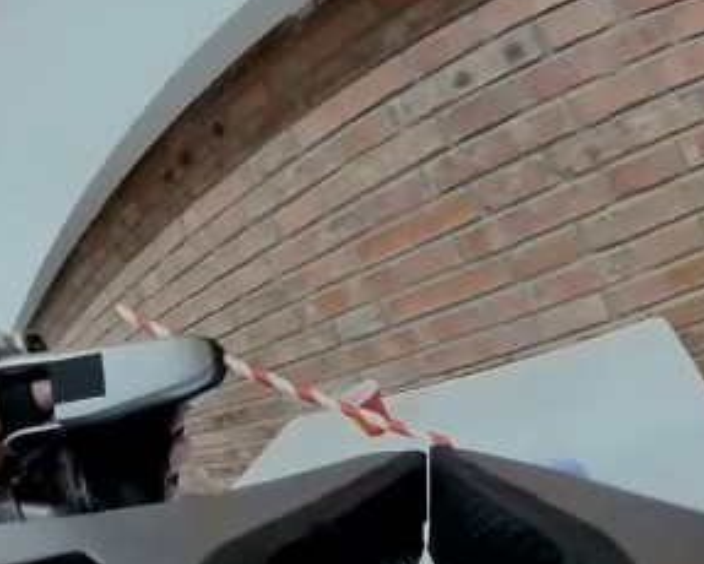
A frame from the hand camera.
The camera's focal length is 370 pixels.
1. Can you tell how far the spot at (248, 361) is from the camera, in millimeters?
918 mm
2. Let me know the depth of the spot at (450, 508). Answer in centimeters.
9.1 cm
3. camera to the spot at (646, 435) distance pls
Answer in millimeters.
305 mm
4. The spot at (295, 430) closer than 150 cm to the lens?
yes
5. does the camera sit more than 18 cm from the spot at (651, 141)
yes
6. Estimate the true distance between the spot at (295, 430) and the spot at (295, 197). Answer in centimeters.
52.0 cm
